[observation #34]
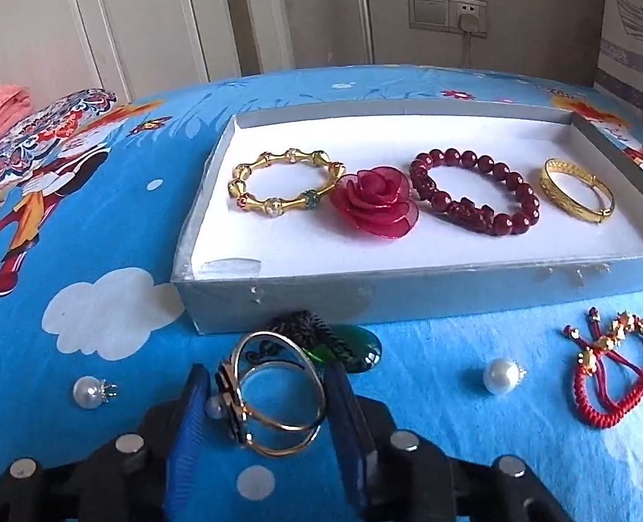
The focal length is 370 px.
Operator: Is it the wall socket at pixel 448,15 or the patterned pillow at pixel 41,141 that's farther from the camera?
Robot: wall socket
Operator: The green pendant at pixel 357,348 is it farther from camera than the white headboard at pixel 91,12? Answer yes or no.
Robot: no
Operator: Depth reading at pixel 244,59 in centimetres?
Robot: 74.7
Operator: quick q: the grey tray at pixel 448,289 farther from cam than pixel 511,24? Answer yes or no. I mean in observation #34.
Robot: no
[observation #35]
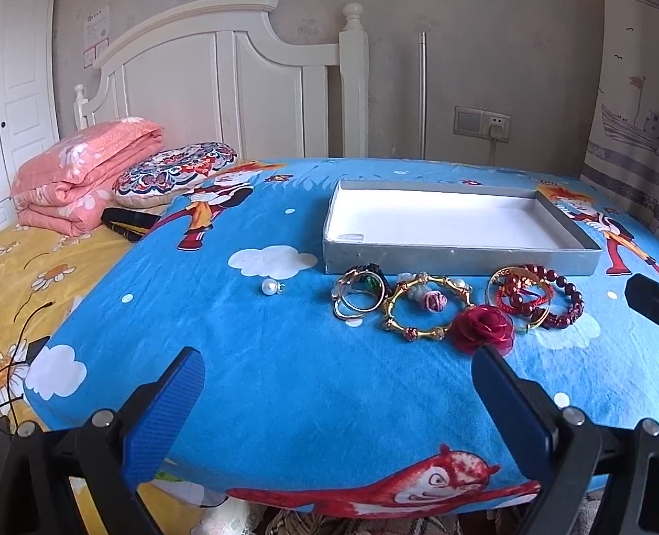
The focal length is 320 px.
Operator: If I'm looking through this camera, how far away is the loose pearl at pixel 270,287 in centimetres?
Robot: 27.0
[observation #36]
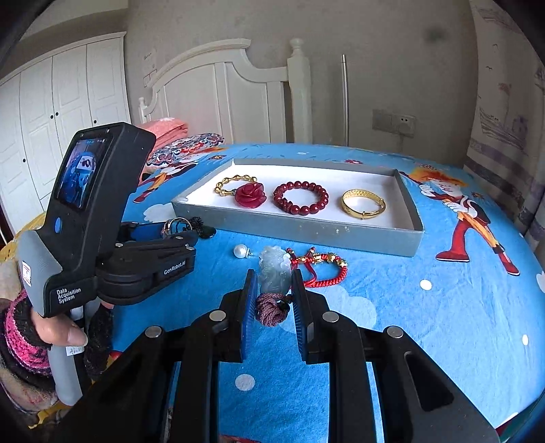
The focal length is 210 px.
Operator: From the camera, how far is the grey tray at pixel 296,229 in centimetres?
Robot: 20.9
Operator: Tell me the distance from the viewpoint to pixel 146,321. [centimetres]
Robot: 14.5
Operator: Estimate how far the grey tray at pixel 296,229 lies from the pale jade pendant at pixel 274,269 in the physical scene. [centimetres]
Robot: 9.1
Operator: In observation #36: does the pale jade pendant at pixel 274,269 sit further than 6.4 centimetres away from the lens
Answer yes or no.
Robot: yes
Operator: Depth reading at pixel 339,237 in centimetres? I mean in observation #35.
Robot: 34.9
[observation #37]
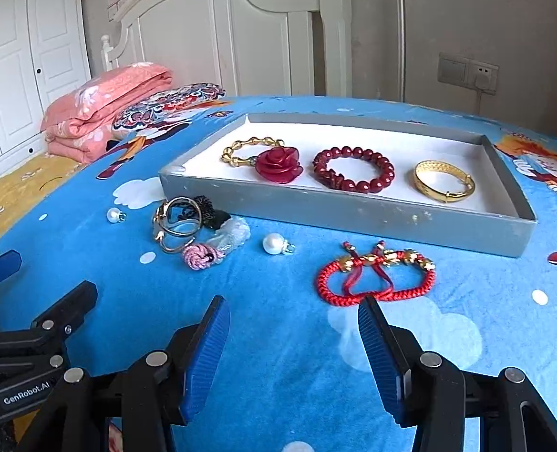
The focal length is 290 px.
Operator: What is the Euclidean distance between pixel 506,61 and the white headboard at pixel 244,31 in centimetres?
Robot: 85.4
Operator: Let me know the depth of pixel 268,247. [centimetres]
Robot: 18.6
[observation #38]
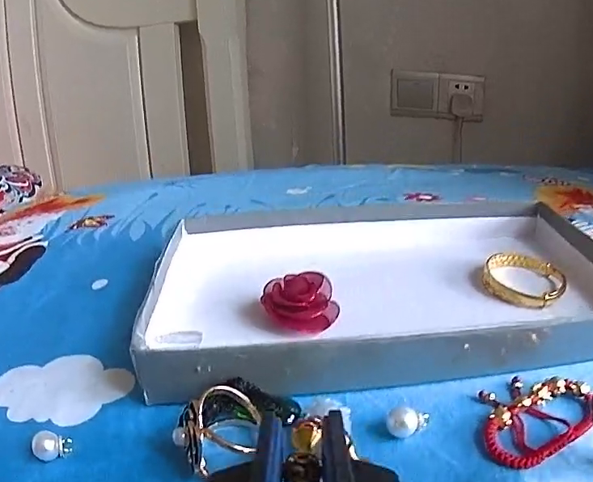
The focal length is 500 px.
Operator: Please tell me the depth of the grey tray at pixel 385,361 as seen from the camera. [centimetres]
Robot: 22.6
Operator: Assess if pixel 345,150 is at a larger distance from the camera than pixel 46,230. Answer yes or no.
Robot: yes
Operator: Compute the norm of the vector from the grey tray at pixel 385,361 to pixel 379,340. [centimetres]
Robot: 1.3
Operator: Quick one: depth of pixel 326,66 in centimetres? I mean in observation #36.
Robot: 67.5
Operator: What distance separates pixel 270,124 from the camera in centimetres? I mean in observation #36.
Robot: 91.5
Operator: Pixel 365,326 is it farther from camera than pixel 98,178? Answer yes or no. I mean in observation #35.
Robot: no
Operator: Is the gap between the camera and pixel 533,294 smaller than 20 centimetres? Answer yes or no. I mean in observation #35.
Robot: no
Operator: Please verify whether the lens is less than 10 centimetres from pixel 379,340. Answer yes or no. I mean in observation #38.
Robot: no
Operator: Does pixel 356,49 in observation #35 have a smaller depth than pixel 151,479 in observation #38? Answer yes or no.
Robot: no
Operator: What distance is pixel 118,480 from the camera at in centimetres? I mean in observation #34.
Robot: 5.6
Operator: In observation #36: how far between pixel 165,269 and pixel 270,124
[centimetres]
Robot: 94.1
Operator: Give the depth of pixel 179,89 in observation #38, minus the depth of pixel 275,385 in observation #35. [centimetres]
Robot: 71.4
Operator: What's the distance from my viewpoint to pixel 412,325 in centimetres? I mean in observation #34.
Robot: 14.8
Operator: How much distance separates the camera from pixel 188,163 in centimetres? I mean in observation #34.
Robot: 27.0
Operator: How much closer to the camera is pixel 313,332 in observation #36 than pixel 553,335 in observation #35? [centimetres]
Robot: 14.0
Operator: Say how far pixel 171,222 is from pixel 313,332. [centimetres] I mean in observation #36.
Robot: 20.9
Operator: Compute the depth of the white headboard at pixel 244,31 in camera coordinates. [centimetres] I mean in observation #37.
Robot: 87.9
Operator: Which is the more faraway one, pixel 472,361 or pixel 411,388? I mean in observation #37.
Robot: pixel 472,361
